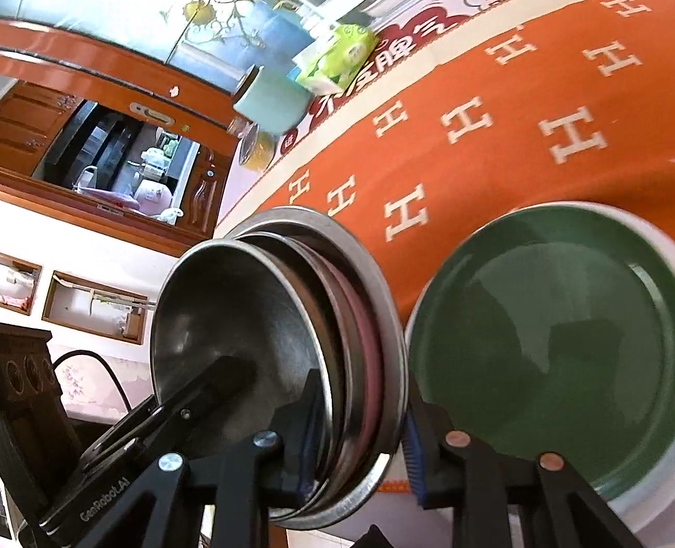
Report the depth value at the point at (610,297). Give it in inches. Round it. About 5 in.
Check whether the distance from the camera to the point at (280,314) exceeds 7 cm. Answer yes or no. Yes.
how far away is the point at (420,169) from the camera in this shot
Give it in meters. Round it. About 0.29 m.
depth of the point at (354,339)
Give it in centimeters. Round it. About 10 cm.
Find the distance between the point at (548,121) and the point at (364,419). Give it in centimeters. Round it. About 26 cm.
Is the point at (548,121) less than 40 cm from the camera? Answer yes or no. Yes.
